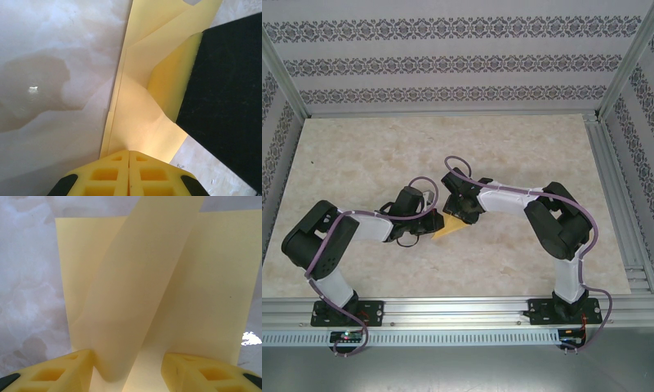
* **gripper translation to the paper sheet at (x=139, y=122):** Right: 6 mm, up: 14 mm, forward: 17 mm
